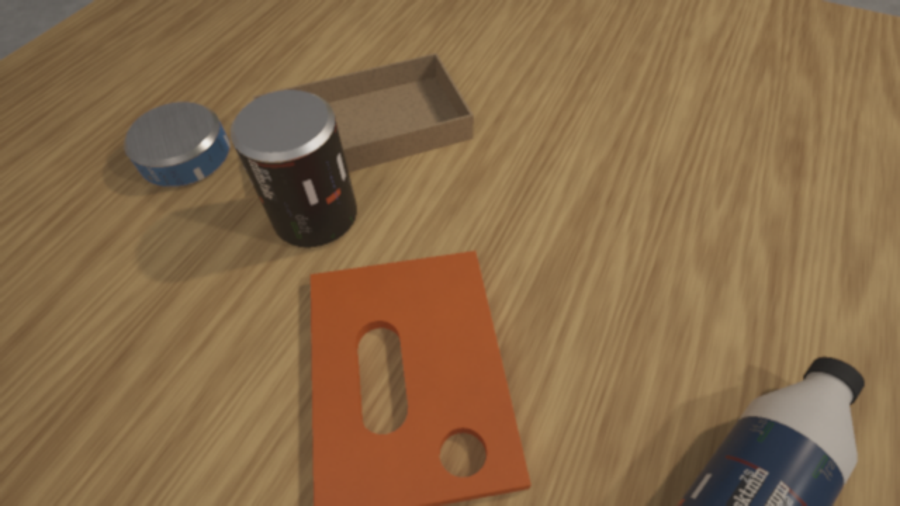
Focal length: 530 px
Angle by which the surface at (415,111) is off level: 0°
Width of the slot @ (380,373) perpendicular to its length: 3.2 centimetres
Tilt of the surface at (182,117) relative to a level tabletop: 0°
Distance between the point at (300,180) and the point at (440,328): 14.7 centimetres
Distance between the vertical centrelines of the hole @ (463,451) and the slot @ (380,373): 7.7 centimetres
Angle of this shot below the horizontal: 55°
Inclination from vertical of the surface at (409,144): 0°
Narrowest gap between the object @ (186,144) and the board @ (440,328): 16.1 centimetres
